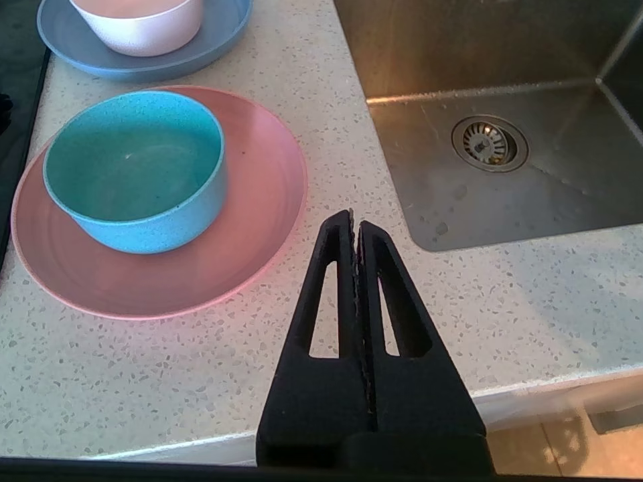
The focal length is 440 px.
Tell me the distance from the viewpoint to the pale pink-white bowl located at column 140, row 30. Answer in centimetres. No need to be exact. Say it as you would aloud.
thirty-six centimetres

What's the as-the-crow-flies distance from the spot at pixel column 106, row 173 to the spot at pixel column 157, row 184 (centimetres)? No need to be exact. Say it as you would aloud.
four centimetres

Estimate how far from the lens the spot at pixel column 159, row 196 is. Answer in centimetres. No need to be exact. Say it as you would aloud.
twenty-nine centimetres

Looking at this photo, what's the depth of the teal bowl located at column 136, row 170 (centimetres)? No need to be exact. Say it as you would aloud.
thirty centimetres

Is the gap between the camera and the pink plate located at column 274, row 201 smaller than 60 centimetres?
yep

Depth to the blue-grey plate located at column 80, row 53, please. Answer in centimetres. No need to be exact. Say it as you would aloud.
thirty-five centimetres

